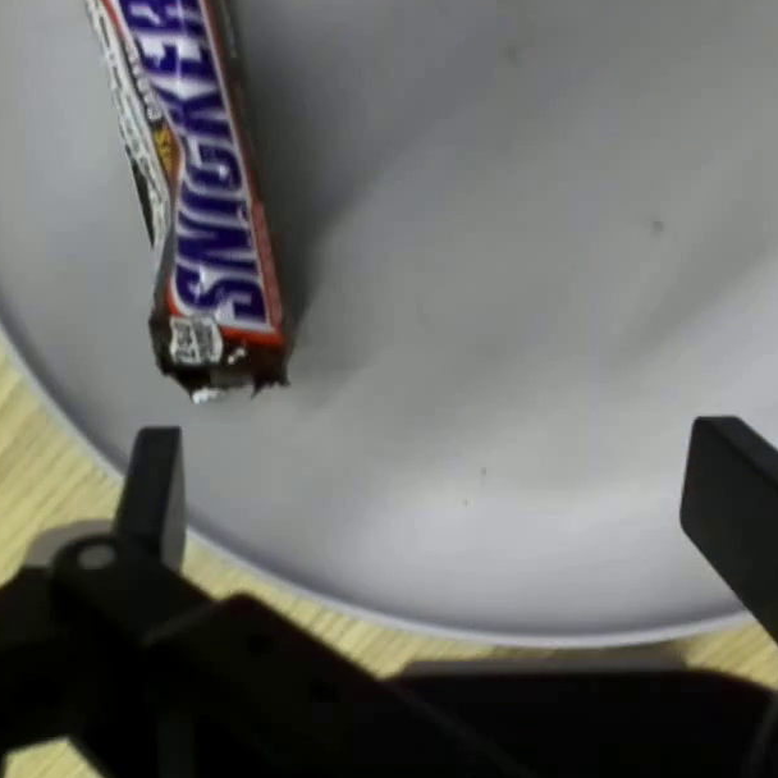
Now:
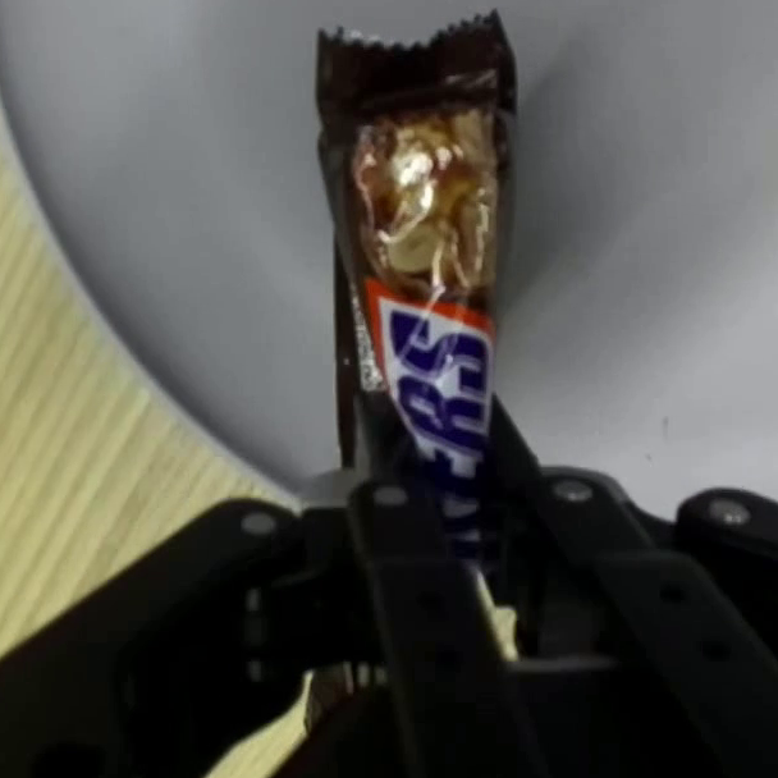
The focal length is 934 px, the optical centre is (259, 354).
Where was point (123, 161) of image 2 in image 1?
[22, 150]
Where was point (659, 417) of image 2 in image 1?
[489, 470]
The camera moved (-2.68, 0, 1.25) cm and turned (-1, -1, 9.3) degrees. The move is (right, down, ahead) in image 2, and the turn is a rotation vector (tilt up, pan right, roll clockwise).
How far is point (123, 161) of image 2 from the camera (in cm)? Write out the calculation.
In image 1: (22, 150)
Lens distortion: small
With the camera's turn undone = (22, 150) rotated by (1, 1, -9.3) degrees = (7, 174)
Shift in x = 7 − 123 = -116 px
Pixels from centre = 7 − 259 = -252 px
Depth = (focal length × move right − pixels from centre × move ahead) ÷ shift = (934 × (-2.68) − (-252) × 1.25) ÷ (-116) = (-2503.12 − (-315)) ÷ (-116) = -2188.12 ÷ (-116) = 18.9 cm
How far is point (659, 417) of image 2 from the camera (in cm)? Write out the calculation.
In image 1: (489, 470)
Lens distortion: small
With the camera's turn undone = (489, 470) rotated by (1, 1, -9.3) degrees = (520, 414)
Shift in x = 520 − 659 = -139 px
Pixels from centre = 520 − 259 = 261 px
Depth = (focal length × move right − pixels from centre × move ahead) ÷ shift = (934 × (-2.68) − 261 × 1.25) ÷ (-139) = (-2503.12 − 326.25) ÷ (-139) = -2829.37 ÷ (-139) = 20.4 cm
